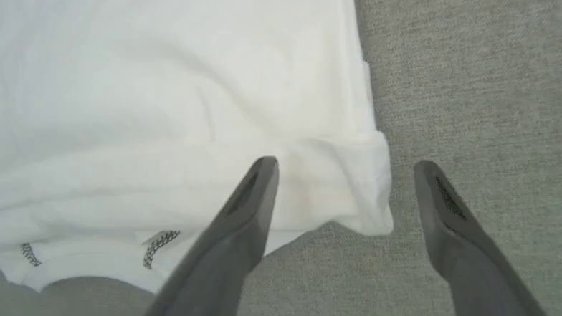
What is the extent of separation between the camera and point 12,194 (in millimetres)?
217

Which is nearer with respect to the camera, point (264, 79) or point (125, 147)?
point (264, 79)

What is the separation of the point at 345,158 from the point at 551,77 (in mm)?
70

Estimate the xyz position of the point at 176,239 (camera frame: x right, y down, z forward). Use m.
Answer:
(-0.048, 0.039, 0.179)

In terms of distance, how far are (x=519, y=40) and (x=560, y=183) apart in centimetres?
4.7

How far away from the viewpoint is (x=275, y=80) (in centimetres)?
13.9

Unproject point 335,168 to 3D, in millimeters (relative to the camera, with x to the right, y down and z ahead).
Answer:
(20, 4, 127)

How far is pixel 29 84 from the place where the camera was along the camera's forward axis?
0.680 ft

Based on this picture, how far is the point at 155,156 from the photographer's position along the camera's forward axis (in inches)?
6.60

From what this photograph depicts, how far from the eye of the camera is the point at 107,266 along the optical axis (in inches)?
8.06

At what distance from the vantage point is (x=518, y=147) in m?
0.104

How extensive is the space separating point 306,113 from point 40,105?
0.491ft

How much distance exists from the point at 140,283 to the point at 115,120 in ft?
0.272

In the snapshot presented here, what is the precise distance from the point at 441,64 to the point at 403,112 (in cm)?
2.1

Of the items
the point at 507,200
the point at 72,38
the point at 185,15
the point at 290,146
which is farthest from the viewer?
the point at 72,38

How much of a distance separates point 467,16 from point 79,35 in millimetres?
185

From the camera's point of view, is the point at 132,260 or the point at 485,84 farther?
the point at 132,260

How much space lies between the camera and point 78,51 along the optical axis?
7.50 inches

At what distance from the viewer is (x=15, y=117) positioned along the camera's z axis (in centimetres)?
21.1

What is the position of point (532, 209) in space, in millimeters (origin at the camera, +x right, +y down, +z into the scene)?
(80, 17, 104)

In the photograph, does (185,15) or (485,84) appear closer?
(485,84)

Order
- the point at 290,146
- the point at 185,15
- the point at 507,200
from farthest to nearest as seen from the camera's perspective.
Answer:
1. the point at 185,15
2. the point at 290,146
3. the point at 507,200

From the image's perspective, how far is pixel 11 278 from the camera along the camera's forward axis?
25.0 centimetres
